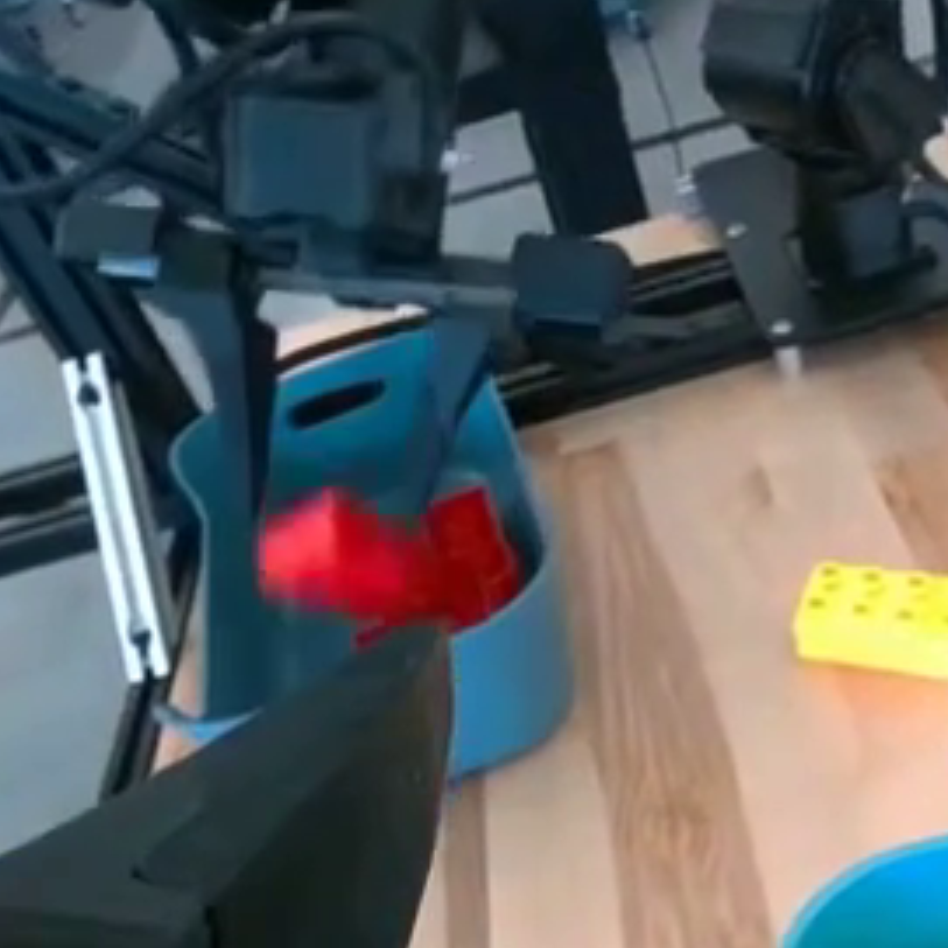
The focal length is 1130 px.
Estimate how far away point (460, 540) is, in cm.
46.4
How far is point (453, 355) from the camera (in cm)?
36.8
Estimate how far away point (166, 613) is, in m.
0.514
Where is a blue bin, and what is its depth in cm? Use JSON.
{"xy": [348, 400], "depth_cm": 52.8}
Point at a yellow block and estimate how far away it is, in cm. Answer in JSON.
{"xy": [886, 617], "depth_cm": 39.9}
